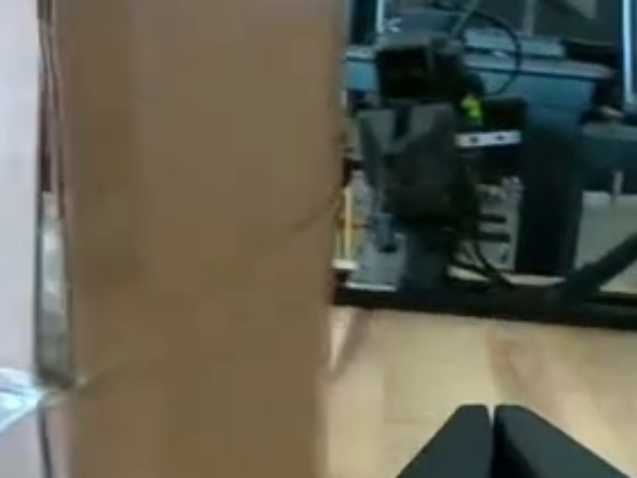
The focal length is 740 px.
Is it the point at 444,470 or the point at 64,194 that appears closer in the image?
the point at 444,470

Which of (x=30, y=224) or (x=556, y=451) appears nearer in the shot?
(x=556, y=451)

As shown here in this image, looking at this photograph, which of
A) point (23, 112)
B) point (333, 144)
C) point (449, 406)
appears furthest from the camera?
point (449, 406)

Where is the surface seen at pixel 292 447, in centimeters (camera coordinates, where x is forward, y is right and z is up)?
(35.8, -1.2, -10.2)

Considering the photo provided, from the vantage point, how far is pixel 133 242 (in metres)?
0.202

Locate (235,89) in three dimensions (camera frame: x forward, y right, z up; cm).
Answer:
(25.6, -2.6, 4.9)

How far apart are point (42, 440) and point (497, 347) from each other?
495 mm

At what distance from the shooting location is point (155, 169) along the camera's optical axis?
21.0cm

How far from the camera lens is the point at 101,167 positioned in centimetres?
18.5

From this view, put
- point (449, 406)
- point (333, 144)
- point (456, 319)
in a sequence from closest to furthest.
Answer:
point (333, 144) → point (449, 406) → point (456, 319)

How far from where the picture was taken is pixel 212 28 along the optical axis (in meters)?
0.234

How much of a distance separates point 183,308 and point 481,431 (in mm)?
156

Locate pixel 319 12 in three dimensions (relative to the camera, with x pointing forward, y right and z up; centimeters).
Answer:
(33.0, 0.2, 9.7)

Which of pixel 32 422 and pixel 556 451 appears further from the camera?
pixel 32 422

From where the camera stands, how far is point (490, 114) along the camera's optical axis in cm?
60.0

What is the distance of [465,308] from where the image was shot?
2.342 feet

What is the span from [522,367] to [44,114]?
1.602 ft

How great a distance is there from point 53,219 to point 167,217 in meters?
0.048

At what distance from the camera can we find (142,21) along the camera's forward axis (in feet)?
0.645

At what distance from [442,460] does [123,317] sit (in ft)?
0.445

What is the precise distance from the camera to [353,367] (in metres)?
0.564

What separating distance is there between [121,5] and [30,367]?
0.287 feet

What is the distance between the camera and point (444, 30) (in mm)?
612
